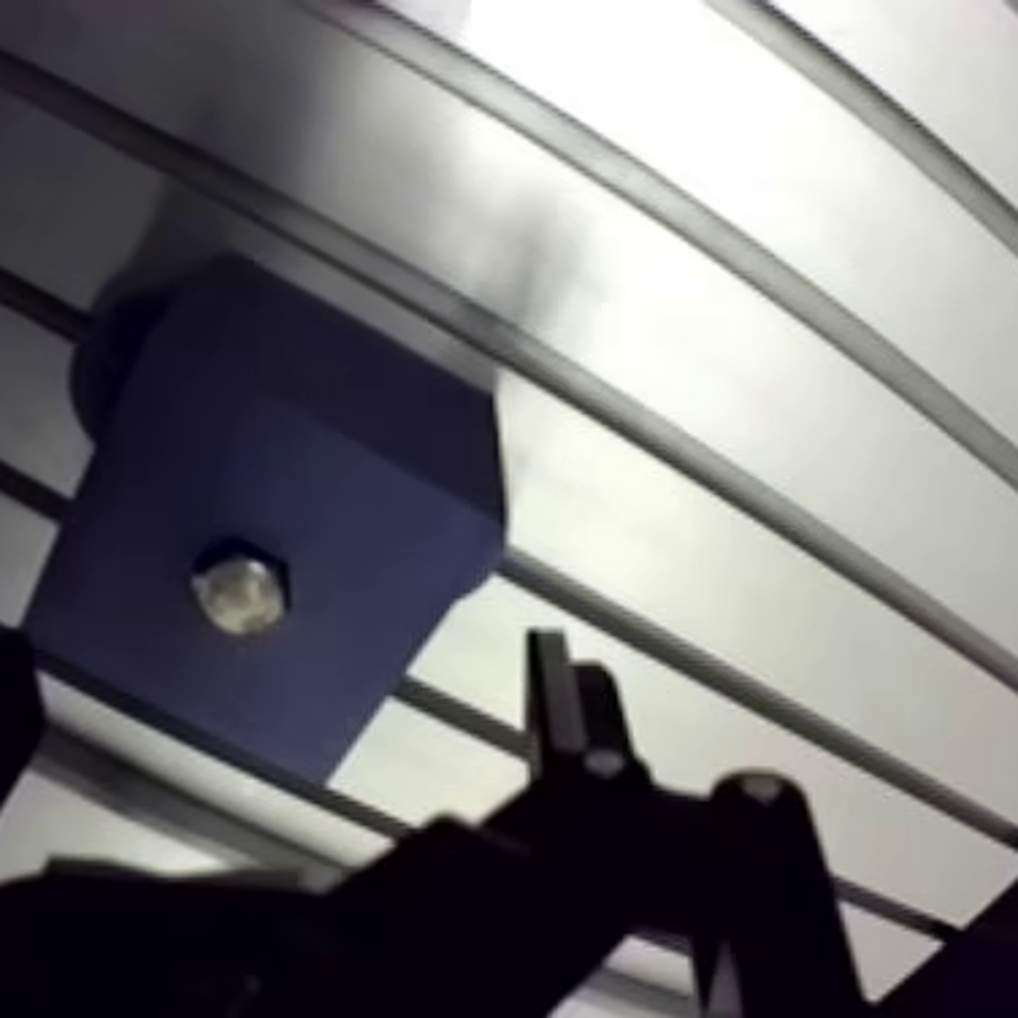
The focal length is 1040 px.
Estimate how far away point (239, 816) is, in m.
0.319
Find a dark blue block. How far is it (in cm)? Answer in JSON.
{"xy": [296, 442], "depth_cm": 18.3}
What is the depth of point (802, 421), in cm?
25.5
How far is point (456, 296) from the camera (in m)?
0.245
